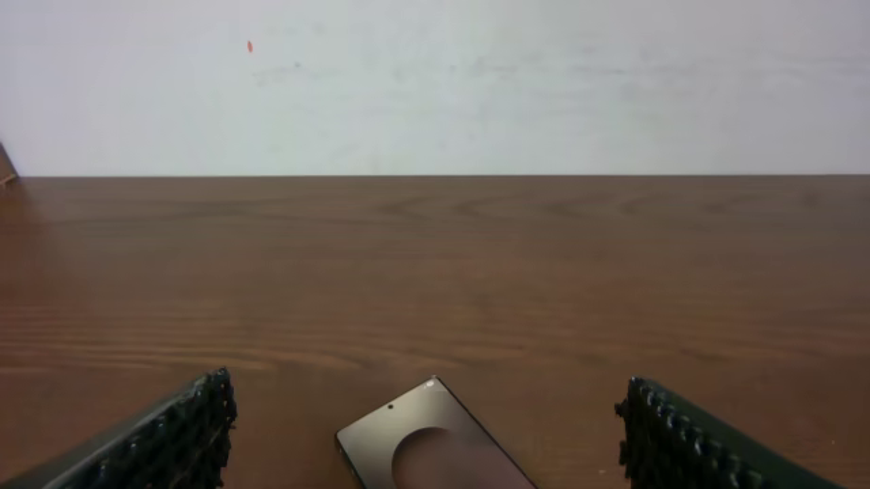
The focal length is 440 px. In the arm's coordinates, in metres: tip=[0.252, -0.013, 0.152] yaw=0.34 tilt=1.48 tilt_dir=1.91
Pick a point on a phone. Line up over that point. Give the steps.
Phone: at (418, 446)
Going straight down, the gripper lands: below the image
Offset right in the image: about -0.010 m
Offset up in the image: about 0.093 m
Image right, in the arm's axes = (cos(yaw), sin(yaw)) = (cos(0.34), sin(0.34)) = (0.943, 0.333)
Image up, in the arm's axes = (-sin(yaw), cos(yaw)) = (-0.333, 0.943)
Move = offset right * image right + offset up * image up = -0.010 * (0.943, 0.333) + 0.093 * (-0.333, 0.943) = (-0.040, 0.084) m
Target = tip + move = (0.252, -0.013) + (-0.040, 0.084) = (0.212, 0.071) m
Length of the move = sqrt((-0.040)^2 + 0.084^2) = 0.093 m
Lined up already (within 0.02 m)? 0.093 >= 0.02, so no
